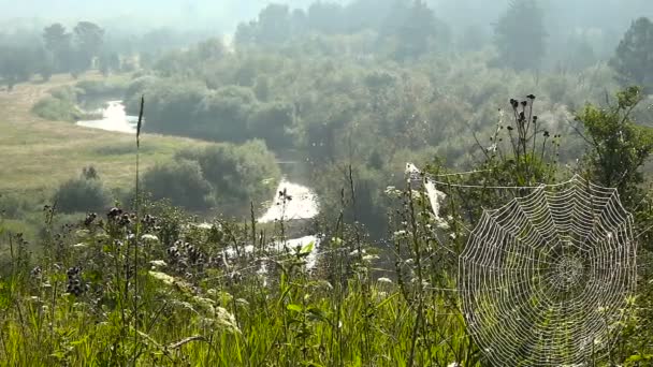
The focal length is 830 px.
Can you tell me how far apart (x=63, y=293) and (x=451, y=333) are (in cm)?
218

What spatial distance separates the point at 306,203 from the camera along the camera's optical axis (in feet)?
180

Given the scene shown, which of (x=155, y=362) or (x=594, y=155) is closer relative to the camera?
(x=155, y=362)

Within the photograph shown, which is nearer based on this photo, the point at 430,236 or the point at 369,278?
the point at 430,236

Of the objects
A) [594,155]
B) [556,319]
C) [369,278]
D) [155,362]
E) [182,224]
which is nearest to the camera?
[155,362]

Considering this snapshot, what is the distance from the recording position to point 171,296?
3.50 meters

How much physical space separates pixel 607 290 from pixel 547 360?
547 mm

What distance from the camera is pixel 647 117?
212 feet

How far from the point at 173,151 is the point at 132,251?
75.2 meters

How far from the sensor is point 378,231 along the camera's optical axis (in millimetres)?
53312

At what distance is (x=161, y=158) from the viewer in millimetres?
75750

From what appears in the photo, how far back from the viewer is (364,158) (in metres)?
71.2

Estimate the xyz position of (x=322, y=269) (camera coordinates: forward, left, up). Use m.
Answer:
(7.00, 0.03, -0.73)

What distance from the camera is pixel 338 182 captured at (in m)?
55.4

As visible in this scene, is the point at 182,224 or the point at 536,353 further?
the point at 182,224

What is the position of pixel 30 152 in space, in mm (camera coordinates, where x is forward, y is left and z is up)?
(75938, 26972, 2790)

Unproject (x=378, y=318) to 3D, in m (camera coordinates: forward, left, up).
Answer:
(4.10, -0.26, -0.66)

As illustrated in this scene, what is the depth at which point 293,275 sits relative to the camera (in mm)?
4586

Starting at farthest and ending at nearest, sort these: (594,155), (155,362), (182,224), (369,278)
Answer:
(182,224), (594,155), (369,278), (155,362)

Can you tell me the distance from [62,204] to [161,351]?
193 feet

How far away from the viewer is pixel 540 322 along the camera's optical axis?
379 cm

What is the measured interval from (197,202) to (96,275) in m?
64.7

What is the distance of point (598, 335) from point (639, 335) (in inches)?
6.4
